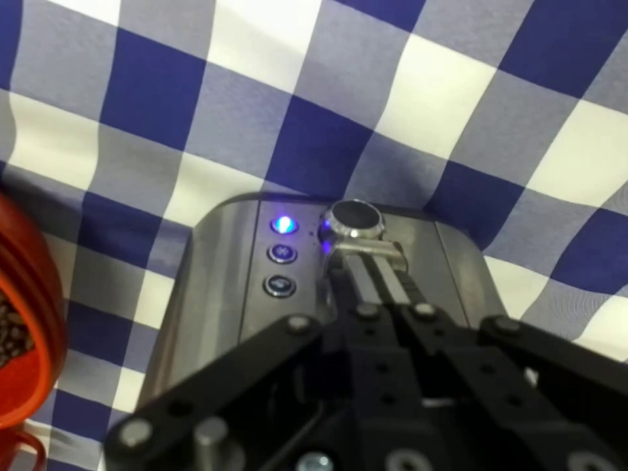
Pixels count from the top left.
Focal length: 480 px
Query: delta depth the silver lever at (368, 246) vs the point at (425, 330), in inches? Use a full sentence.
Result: Seen from the camera, the silver lever at (368, 246) lies further off than the point at (425, 330) by about 2.4 in.
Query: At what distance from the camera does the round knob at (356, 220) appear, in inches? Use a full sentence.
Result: The range from the camera to the round knob at (356, 220) is 7.9 in.
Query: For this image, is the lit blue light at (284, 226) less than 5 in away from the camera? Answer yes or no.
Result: no
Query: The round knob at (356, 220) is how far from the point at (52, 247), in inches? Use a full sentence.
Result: As the crow flies, the point at (52, 247) to the round knob at (356, 220) is 7.2 in.
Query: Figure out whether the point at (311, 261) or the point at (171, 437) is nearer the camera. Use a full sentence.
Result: Comparing how far the point at (171, 437) and the point at (311, 261) are from the camera, the nearer is the point at (171, 437).
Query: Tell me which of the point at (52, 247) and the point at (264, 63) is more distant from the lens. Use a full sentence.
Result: Seen from the camera, of the point at (52, 247) and the point at (264, 63) the further one is the point at (52, 247).
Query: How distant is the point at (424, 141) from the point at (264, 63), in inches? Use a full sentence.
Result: The 3D distance between the point at (264, 63) and the point at (424, 141) comes to 3.3 in.
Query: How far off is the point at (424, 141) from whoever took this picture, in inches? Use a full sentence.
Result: The camera is separated from the point at (424, 141) by 9.3 in.
